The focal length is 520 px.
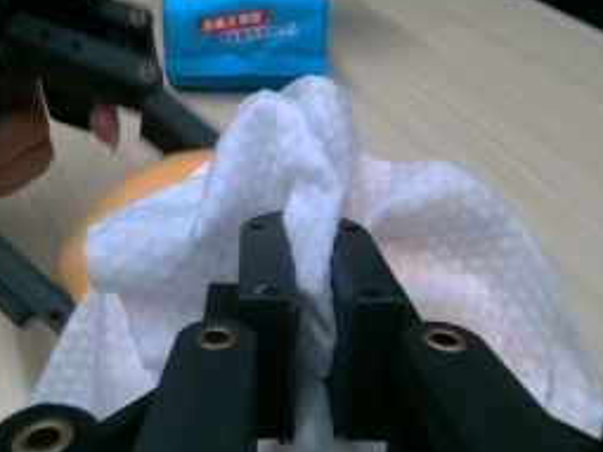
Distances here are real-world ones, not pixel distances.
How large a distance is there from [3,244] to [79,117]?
0.074 meters

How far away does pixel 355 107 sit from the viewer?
37.1 cm

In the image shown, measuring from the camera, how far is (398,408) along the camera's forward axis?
0.075m

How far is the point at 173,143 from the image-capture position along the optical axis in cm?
16.3

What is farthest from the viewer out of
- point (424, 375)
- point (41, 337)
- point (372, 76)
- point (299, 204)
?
point (372, 76)

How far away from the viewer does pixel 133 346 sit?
0.101 metres

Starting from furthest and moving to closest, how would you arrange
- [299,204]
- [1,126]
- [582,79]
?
1. [582,79]
2. [1,126]
3. [299,204]

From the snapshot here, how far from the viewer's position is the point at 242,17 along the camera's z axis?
1.085 ft

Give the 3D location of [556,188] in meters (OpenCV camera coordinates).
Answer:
(0.155, -0.023, 0.332)

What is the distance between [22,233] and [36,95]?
100 millimetres

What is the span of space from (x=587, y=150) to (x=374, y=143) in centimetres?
14.5

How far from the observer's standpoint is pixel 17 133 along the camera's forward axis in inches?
7.07

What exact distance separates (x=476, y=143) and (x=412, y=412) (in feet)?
1.029

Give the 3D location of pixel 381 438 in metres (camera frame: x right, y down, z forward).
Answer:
(0.012, 0.032, 0.079)

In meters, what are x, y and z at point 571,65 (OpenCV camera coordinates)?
(0.223, -0.134, 0.450)

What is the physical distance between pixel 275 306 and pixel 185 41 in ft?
0.978

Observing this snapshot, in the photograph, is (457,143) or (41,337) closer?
(41,337)

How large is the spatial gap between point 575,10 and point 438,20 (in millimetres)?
1217

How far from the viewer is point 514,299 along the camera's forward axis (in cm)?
11.1

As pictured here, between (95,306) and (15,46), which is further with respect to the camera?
(15,46)

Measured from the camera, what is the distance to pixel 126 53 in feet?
0.525

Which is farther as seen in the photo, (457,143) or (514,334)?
(457,143)

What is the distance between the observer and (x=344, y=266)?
0.275 ft
